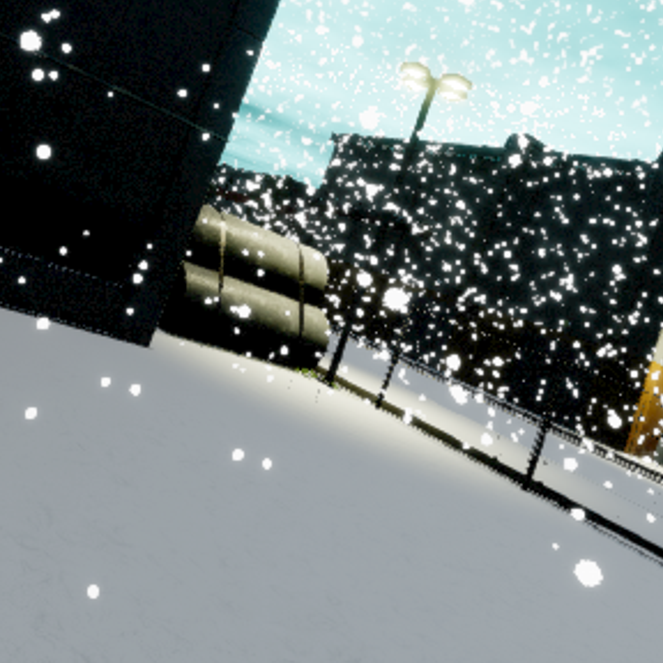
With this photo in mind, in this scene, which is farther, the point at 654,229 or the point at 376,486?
the point at 654,229

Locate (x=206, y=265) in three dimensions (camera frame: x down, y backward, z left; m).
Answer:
(-1.99, -21.45, 3.76)

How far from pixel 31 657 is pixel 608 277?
44652 mm

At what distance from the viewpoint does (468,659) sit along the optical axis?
7.80m

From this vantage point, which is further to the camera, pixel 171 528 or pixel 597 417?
pixel 597 417

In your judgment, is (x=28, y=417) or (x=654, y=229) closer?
(x=28, y=417)

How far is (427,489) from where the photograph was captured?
47.3 ft

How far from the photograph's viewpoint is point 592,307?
45.9 metres

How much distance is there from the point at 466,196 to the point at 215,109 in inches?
1572

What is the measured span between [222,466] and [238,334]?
37.1 feet

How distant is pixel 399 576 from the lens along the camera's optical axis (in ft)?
30.0

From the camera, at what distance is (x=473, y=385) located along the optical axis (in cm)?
5040

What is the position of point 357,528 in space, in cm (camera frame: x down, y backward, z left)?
(235, -1025, -23)

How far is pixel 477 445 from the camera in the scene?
22.1 metres

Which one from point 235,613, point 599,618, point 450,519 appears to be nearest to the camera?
point 235,613

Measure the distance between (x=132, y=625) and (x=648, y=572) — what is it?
12198 mm

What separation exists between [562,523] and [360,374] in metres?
12.9

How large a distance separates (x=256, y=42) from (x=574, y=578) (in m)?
11.9

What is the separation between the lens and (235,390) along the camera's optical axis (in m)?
16.1

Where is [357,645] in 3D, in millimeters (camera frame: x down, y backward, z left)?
(2503, -6961, -131)

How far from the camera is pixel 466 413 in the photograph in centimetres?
3338

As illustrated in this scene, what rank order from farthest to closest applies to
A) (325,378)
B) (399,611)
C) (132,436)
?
(325,378), (132,436), (399,611)

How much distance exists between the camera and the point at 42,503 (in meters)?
6.75
